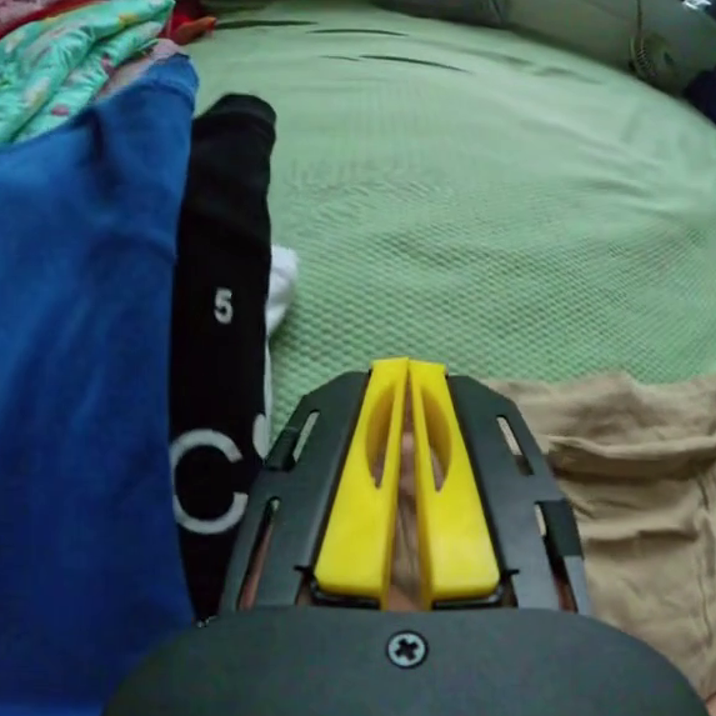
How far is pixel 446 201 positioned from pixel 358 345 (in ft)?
0.55

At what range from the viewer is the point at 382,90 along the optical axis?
41.3 centimetres

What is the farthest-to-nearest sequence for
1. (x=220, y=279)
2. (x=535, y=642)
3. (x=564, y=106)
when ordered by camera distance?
1. (x=564, y=106)
2. (x=220, y=279)
3. (x=535, y=642)

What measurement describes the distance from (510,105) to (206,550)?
620 mm

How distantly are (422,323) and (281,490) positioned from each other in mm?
174

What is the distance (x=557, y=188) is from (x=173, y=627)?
1.518 ft

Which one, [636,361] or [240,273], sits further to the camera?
[636,361]

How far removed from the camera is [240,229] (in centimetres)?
14.0

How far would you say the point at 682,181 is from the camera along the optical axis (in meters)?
0.39

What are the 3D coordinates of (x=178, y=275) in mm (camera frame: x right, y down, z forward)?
(-69, -32, 126)

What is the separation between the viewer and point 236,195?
139 millimetres

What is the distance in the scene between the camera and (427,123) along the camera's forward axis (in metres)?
0.36

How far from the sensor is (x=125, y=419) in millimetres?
108

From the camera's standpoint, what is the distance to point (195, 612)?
11.5 cm

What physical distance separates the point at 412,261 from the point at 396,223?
0.04m

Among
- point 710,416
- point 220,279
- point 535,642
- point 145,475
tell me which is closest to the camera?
point 535,642

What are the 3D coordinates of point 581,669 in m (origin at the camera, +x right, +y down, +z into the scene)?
(0.033, 0.050, 0.034)

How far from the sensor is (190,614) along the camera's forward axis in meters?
0.11

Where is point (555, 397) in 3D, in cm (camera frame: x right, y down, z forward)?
(12.7, 2.5, 20.2)

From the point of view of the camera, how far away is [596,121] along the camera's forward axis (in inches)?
17.90

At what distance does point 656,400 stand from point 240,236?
0.953 feet

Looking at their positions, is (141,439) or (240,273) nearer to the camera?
(141,439)

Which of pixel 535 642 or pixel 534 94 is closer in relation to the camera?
pixel 535 642
